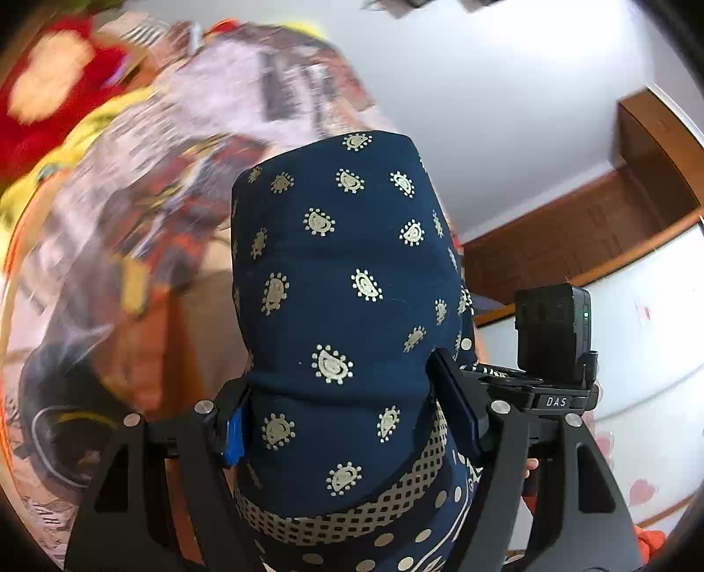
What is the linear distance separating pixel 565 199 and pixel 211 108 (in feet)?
8.477

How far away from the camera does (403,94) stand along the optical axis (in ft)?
3.997

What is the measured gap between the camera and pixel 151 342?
0.520 ft

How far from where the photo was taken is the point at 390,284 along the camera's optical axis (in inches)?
3.86

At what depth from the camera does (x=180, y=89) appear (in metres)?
0.232

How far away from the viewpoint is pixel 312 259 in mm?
92

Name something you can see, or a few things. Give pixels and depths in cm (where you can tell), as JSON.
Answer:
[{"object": "wooden wardrobe", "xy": [594, 238]}, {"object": "navy garment", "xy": [335, 282], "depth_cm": 9.2}]

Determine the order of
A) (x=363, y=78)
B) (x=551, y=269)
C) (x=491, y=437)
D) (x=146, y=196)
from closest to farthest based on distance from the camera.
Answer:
(x=491, y=437) → (x=146, y=196) → (x=363, y=78) → (x=551, y=269)

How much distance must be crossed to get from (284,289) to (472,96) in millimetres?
1710

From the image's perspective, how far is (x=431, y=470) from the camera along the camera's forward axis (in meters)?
0.092

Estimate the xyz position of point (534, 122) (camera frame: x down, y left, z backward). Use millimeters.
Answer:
(-1090, -1233, -1276)

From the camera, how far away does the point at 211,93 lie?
28.5 centimetres

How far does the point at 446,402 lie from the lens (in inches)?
3.49

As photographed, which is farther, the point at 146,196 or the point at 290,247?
the point at 146,196

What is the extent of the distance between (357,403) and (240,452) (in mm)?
42

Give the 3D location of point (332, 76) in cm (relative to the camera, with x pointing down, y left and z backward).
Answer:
(-46.3, 4.5, -47.5)

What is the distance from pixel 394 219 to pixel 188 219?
0.214 m

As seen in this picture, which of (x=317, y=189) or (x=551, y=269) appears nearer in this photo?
(x=317, y=189)
